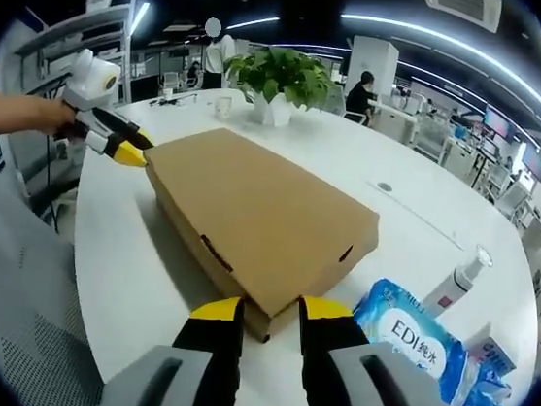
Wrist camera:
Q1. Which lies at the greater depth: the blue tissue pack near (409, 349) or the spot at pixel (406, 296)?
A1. the spot at pixel (406, 296)

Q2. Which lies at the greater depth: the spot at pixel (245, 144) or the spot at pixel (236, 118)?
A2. the spot at pixel (236, 118)

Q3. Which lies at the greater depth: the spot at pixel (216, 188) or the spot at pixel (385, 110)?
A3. the spot at pixel (385, 110)

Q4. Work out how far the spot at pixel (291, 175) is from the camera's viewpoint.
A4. 22.4 centimetres

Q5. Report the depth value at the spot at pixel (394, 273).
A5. 24.0 centimetres

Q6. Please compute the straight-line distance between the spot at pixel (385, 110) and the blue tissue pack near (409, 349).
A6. 325.0 centimetres

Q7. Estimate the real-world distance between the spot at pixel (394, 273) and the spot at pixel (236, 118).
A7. 74.4 centimetres

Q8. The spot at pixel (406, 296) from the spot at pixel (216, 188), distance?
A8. 23.6 centimetres

